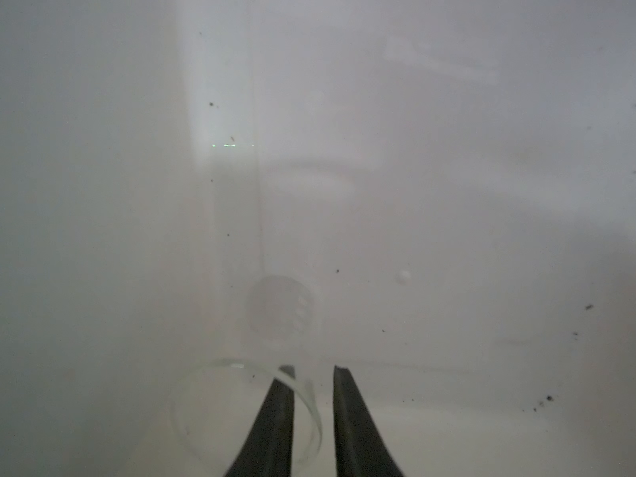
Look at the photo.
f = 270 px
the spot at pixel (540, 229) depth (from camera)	0.115 meters
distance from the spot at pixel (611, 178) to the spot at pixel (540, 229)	0.029 meters
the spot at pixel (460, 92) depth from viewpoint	0.099 meters
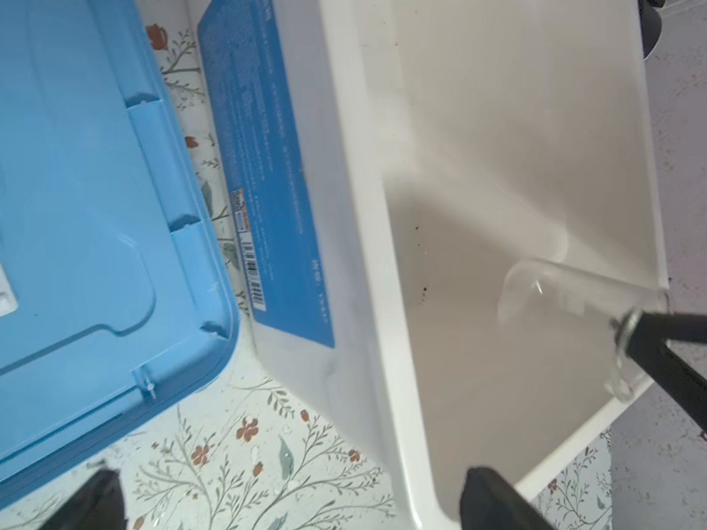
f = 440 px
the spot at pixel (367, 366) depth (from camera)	0.184 meters
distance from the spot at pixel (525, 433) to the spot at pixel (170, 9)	0.313 meters
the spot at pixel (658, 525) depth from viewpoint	0.679 meters
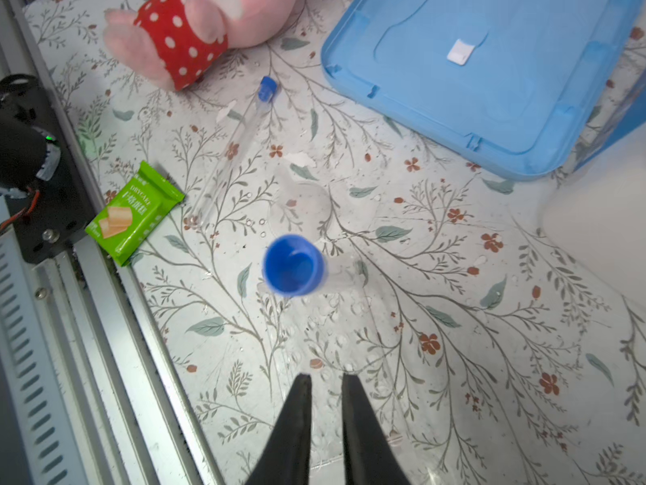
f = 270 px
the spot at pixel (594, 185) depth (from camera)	0.163 meters
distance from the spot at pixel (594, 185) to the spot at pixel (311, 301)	0.206 meters
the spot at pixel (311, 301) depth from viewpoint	0.231 meters
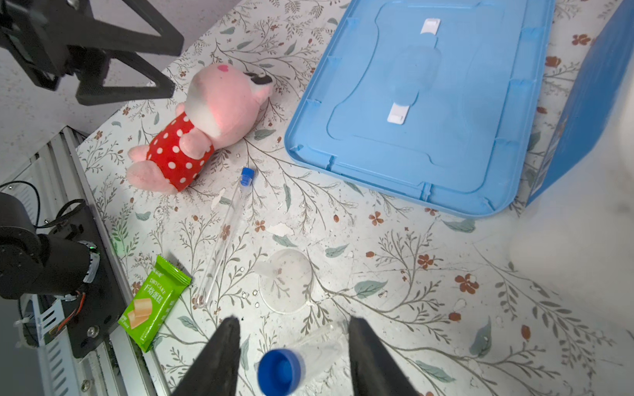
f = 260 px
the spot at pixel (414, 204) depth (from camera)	0.278 meters
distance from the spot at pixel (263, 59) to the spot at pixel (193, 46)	0.174 meters
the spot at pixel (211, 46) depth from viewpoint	0.456 meters
